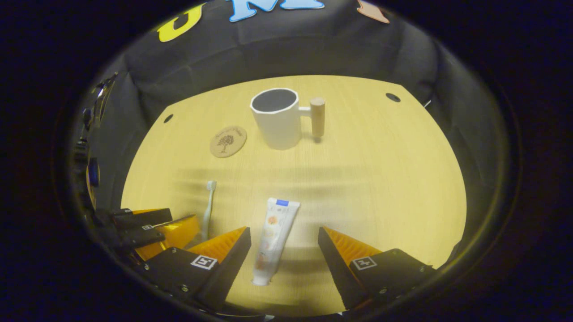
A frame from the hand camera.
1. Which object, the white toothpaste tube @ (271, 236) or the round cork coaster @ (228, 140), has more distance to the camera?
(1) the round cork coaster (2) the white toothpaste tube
(1) the round cork coaster
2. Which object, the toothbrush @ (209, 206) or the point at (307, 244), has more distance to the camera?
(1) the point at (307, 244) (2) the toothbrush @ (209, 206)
(2) the toothbrush @ (209, 206)
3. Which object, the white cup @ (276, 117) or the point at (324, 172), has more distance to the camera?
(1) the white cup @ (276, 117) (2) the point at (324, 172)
(2) the point at (324, 172)
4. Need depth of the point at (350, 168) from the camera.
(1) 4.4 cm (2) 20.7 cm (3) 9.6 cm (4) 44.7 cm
(2) 20.7 cm
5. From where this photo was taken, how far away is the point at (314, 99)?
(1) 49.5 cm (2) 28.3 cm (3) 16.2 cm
(3) 16.2 cm
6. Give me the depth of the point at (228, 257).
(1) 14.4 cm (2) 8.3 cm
(2) 8.3 cm
